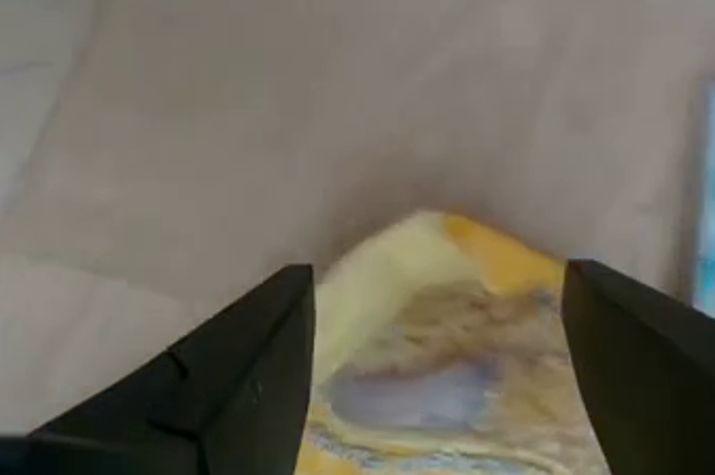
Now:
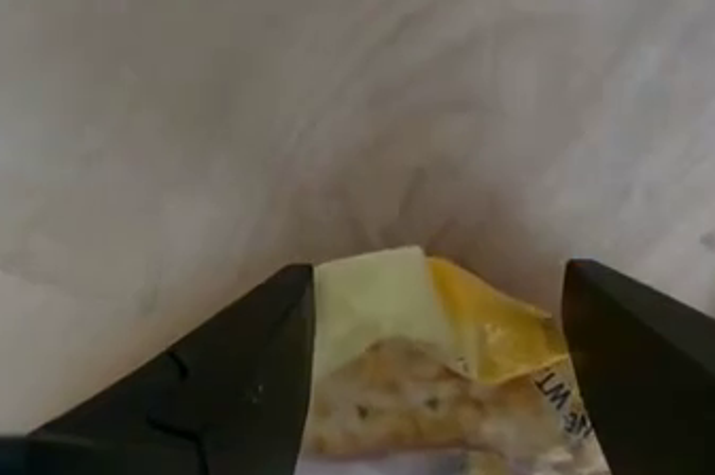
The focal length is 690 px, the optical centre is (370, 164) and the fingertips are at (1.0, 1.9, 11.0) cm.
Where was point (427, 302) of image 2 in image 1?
[449, 253]
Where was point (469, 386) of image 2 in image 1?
[492, 312]
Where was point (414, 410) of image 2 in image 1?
[453, 334]
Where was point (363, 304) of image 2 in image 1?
[405, 262]
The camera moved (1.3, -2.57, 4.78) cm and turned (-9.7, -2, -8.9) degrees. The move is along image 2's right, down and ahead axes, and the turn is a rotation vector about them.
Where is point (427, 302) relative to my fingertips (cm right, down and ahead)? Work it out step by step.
In image 1: (449, 253)
Lens distortion: small
Without the rotation = (449, 253) rotated by (9.7, 2, 8.9) degrees = (467, 149)
Shift in y = 149 - 302 = -153 px
Pixels from centre = 149 - 164 = -15 px
Depth = (focal length * move down - pixels from centre * move ahead) / shift = (690 * (-2.57) - (-15) * 4.78) / (-153) = (-1773.3 - (-71.7)) / (-153) = -1701.6 / (-153) = 11.1 cm
Right of the camera = (x - centre x) * depth / focal length = (427 - 370) * 11.1 / 690 = 0.9 cm
Down from the camera = (y - centre y) * depth / focal length = (302 - 164) * 11.1 / 690 = 2.2 cm
Offset = (right, down, depth) - fingertips = (0.9, 2.2, 11.1) - (1.0, 1.9, 11.0) = (-0.1, 0.3, 0.1) cm
Would closing now pinch that exact spot? yes
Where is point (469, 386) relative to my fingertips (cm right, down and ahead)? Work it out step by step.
In image 1: (492, 312)
Lens distortion: small
Without the rotation = (492, 312) rotated by (9.7, 2, 8.9) degrees = (499, 212)
Shift in y = 212 - 386 = -174 px
Pixels from centre = 212 - 164 = 48 px
Depth = (focal length * move down - pixels from centre * move ahead) / shift = (690 * (-2.57) - 48 * 4.78) / (-174) = (-1773.3 - 229.44) / (-174) = -2002.74 / (-174) = 11.5 cm
Right of the camera = (x - centre x) * depth / focal length = (469 - 370) * 11.5 / 690 = 1.6 cm
Down from the camera = (y - centre y) * depth / focal length = (386 - 164) * 11.5 / 690 = 3.7 cm
Offset = (right, down, depth) - fingertips = (1.6, 3.7, 11.5) - (1.0, 1.9, 11.0) = (0.6, 1.8, 0.5) cm
Would closing now pinch that exact spot? no
